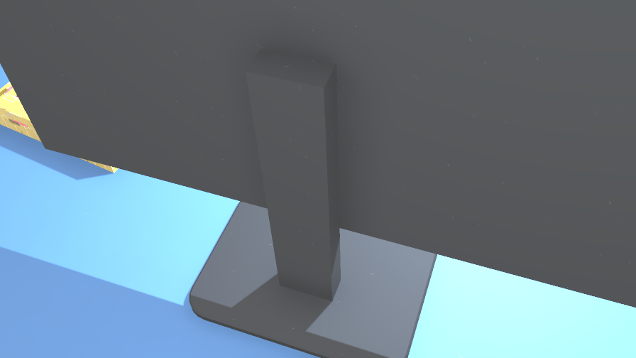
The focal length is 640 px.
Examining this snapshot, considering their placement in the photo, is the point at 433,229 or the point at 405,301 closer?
the point at 433,229

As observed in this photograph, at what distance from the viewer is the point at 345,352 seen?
577 mm

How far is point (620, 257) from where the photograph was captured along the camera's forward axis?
0.47m

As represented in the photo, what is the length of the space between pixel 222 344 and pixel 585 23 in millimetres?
421

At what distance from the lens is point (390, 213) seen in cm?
52.2

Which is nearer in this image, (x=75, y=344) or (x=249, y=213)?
(x=75, y=344)

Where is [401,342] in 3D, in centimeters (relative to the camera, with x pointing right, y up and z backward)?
(7.6, -14.9, -58.1)

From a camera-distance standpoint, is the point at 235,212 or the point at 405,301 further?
the point at 235,212

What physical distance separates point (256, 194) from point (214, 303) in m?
0.12

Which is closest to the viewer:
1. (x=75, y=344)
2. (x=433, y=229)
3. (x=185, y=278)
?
(x=433, y=229)

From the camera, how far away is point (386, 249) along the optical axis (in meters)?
0.65

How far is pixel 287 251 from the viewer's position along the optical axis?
57.3 cm

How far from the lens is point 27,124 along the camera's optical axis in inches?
30.14

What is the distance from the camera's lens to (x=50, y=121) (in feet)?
1.97

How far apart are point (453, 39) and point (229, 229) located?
14.49 inches

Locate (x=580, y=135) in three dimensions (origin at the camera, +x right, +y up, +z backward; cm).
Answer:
(16.4, 2.7, -39.7)

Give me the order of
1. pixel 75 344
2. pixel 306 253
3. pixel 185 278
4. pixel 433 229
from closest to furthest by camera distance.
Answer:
pixel 433 229 → pixel 306 253 → pixel 75 344 → pixel 185 278

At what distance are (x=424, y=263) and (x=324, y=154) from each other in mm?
231

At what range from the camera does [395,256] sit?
0.64m

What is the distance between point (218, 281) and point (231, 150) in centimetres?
15.9

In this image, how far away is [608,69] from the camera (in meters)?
0.36

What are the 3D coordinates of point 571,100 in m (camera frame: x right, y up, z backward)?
(0.152, 0.047, -0.380)

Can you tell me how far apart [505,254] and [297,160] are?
18.6cm
